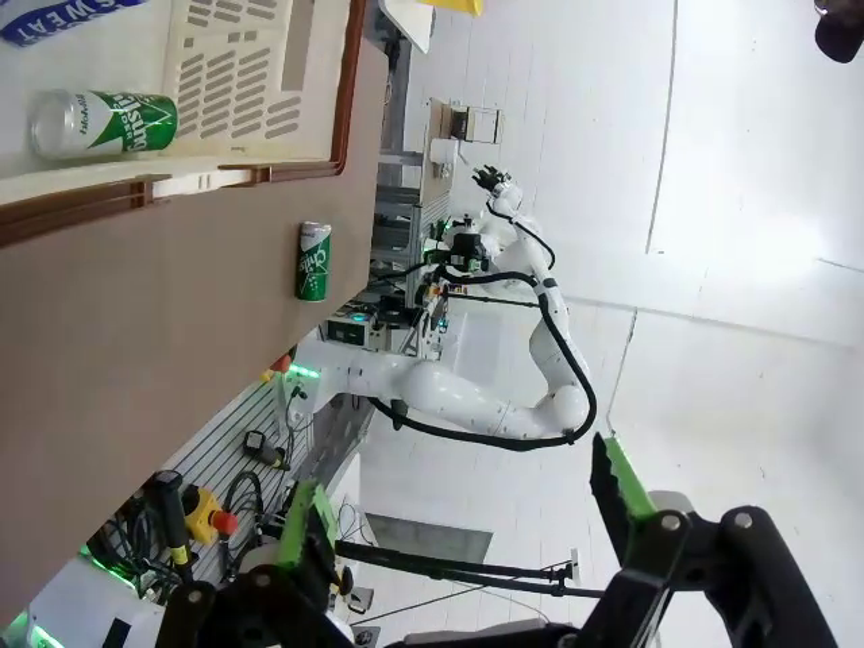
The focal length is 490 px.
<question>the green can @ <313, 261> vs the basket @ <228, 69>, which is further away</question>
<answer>the green can</answer>
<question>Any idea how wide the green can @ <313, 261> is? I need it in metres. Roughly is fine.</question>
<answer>about 0.06 m</answer>
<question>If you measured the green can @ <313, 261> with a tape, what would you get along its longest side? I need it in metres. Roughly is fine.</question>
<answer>about 0.13 m</answer>
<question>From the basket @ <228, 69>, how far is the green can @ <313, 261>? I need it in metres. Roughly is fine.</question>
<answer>about 0.44 m</answer>
